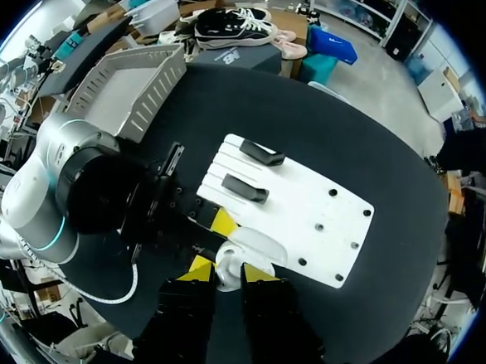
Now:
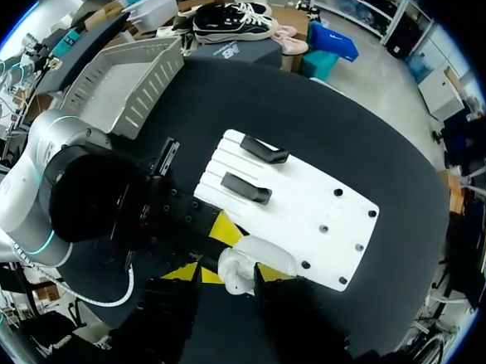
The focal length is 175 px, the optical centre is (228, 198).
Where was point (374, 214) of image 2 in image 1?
[369, 213]
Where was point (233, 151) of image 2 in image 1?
[233, 154]
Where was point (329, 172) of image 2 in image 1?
[325, 174]
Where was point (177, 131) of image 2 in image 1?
[180, 135]
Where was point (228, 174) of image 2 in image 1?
[228, 176]
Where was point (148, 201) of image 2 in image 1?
[156, 198]
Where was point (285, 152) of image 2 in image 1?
[282, 154]
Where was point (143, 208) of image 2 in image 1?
[150, 205]
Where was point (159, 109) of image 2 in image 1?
[163, 113]
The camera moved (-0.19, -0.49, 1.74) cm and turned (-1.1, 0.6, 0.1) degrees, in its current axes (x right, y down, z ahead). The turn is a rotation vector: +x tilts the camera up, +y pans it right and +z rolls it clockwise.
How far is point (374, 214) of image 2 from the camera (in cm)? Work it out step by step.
Same point in image 1: (369, 213)
Lens distortion: too large to triangulate
Estimated depth: about 21.4 cm
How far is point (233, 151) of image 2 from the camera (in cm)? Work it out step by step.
Same point in image 1: (233, 154)
Lens distortion: small
With the camera's turn undone = (233, 154) rotated by (1.1, -0.6, -0.1) degrees = (231, 150)
Parallax in x = 231 - 233 = -2 px, too small to triangulate
Estimated depth: about 26.1 cm
